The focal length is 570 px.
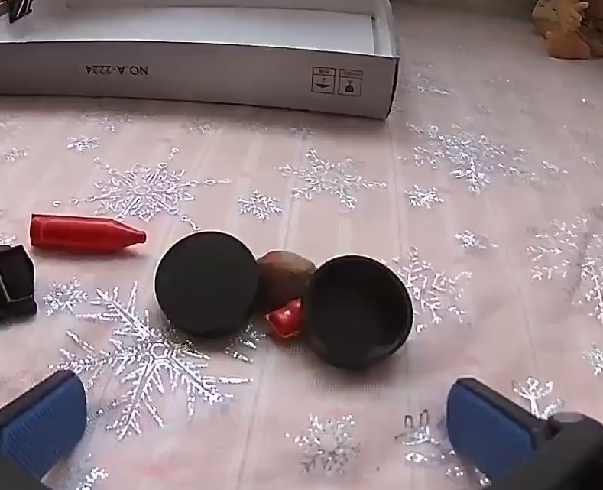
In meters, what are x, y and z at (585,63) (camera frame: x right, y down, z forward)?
(0.249, -0.157, 0.433)

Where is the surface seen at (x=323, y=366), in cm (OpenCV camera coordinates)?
(0.7, 3.6, 16.5)

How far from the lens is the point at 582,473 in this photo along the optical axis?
0.242ft

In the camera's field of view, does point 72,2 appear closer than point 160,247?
No

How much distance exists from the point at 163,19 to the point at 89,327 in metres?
0.346

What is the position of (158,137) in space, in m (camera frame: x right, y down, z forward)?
(-0.070, -0.053, 0.270)

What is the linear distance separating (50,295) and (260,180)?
4.11 inches

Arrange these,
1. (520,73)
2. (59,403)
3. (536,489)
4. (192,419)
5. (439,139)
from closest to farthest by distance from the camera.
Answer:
(536,489), (59,403), (192,419), (439,139), (520,73)

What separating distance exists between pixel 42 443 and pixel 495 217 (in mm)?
195

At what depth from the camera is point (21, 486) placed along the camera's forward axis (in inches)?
2.57

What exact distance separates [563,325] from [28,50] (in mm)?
302

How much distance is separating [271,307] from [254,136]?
0.123 m

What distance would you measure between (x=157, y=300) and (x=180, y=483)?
6.8 centimetres

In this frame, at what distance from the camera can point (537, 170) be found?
27.1 cm

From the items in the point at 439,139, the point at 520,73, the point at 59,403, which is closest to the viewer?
the point at 59,403

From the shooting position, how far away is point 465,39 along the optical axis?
17.43 inches

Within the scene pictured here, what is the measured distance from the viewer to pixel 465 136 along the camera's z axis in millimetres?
294

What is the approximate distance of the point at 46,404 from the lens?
0.110 m

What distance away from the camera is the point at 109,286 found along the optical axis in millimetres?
185

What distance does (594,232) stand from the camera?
229 millimetres

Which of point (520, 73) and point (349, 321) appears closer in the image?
point (349, 321)

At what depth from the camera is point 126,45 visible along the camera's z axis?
283 millimetres

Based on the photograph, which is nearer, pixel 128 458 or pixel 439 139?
pixel 128 458
